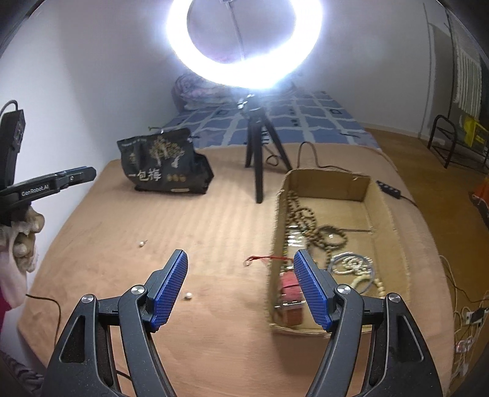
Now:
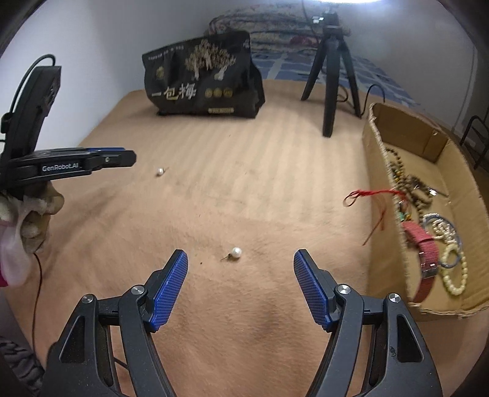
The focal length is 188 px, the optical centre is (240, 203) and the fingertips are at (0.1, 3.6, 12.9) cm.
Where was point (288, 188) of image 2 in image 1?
[221, 252]
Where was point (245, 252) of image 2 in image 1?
[194, 295]
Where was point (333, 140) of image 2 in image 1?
[262, 205]
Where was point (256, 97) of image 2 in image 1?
[206, 175]
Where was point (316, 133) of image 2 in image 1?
[250, 202]
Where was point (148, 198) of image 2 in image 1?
[135, 263]
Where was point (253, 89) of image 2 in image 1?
[199, 173]
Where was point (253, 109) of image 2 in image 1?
[203, 186]
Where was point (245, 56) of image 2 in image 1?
[190, 148]
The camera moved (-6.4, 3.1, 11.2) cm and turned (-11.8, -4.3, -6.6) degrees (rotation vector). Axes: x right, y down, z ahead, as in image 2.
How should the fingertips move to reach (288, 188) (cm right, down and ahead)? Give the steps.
Same point in image 1: (221, 252)
Lens distortion: small
Without the rotation = (221, 252) rotated by (11.8, 4.3, 6.6) degrees = (232, 211)
Disparity in x = 232 - 288 = -56 px
Pixels from centre = 232 - 240 = -8 px
Depth = (focal length * move right - pixels from centre * move ahead) / disparity = (188 * (-6.4) - (-8) * 11.2) / (-56) = (-1203.2 - (-89.6)) / (-56) = -1113.6 / (-56) = 19.9 cm
Right of the camera = (x - centre x) * depth / focal length = (288 - 240) * 19.9 / 188 = 5.1 cm
Down from the camera = (y - centre y) * depth / focal length = (188 - 203) * 19.9 / 188 = -1.6 cm
From the fingertips = (right, down, depth) - fingertips = (5.1, -1.6, 19.9) - (0.1, 3.6, 12.9) = (5.0, -5.2, 7.0) cm
Is that point where the fingertips would close? no
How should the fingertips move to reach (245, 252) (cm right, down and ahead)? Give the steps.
Same point in image 1: (194, 295)
Lens distortion: too large to triangulate
Estimated depth: about 15.8 cm
Right of the camera = (x - centre x) * depth / focal length = (245 - 240) * 15.8 / 188 = 0.4 cm
Down from the camera = (y - centre y) * depth / focal length = (252 - 203) * 15.8 / 188 = 4.1 cm
From the fingertips = (right, down, depth) - fingertips = (0.4, 4.1, 15.8) - (0.1, 3.6, 12.9) = (0.3, 0.5, 2.9) cm
Is that point where the fingertips would close? no
